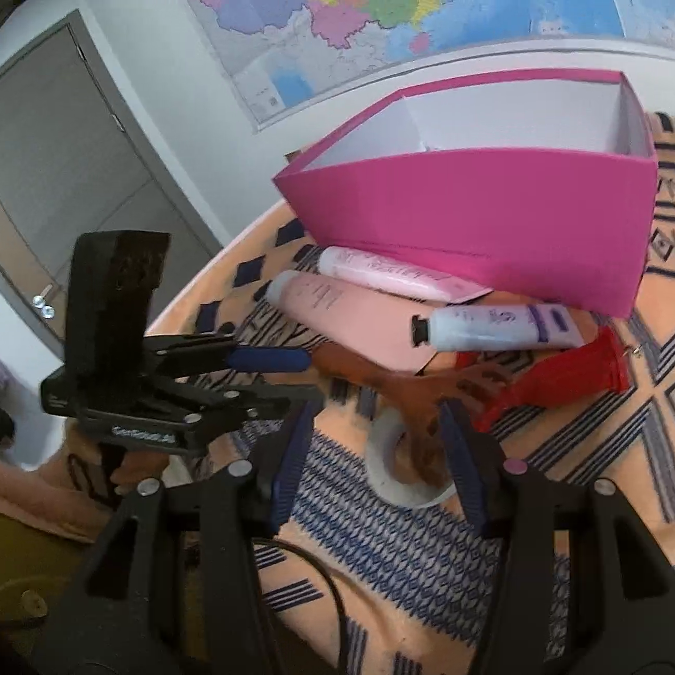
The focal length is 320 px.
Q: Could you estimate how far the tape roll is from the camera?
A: 15.1 centimeters.
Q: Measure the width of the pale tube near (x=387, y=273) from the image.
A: It measures about 2.5 centimeters.
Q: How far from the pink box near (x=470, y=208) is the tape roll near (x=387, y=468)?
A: About 14.8 centimeters apart.
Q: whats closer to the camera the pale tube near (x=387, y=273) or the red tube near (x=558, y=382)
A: The red tube sits closer.
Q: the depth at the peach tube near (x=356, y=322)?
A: The peach tube near (x=356, y=322) sits about 22.0 centimeters away.
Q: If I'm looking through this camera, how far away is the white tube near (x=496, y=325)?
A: The depth is 16.0 centimeters.
